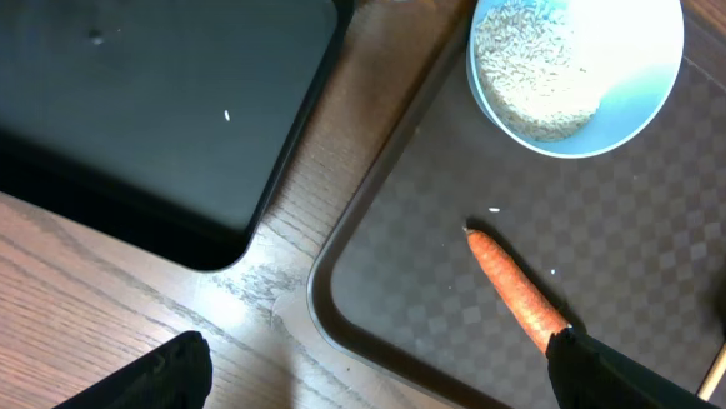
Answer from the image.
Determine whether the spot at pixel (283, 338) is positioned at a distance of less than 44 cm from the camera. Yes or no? yes
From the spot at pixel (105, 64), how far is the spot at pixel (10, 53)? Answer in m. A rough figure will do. 0.05 m
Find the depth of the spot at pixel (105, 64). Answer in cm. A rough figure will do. 25 cm
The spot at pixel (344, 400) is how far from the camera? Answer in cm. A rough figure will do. 29 cm
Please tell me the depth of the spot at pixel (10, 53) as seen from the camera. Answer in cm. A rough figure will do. 25 cm
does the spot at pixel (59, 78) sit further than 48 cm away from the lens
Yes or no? no
